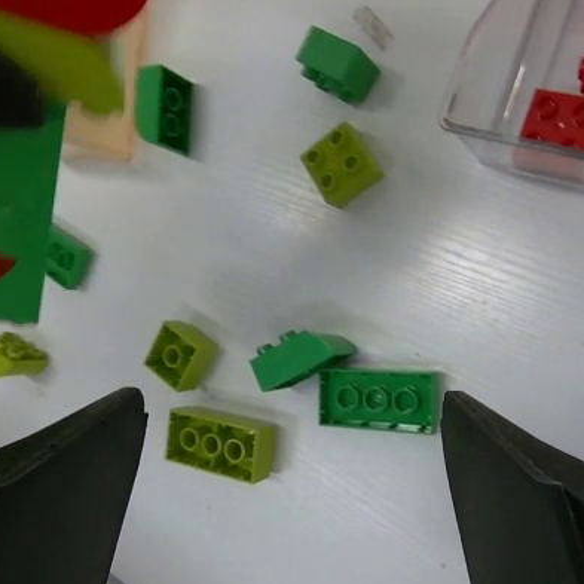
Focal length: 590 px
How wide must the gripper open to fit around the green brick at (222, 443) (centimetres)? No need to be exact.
4 centimetres
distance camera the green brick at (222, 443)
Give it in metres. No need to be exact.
0.34 metres
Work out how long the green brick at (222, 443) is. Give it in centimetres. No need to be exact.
7 centimetres
